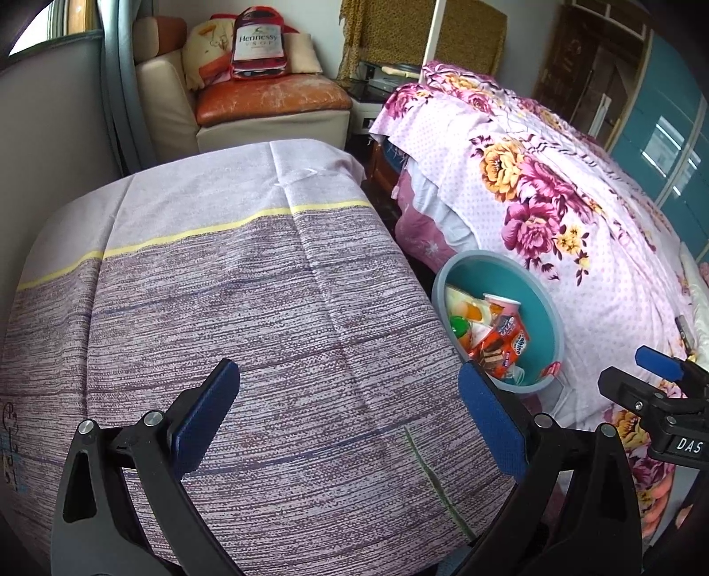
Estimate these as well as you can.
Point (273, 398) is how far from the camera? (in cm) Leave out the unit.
19.2

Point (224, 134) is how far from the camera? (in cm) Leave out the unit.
85.3

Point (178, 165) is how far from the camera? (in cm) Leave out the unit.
35.9

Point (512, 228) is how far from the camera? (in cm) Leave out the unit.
41.9

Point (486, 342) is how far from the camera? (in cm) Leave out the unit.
30.4

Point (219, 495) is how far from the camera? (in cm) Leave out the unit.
13.9

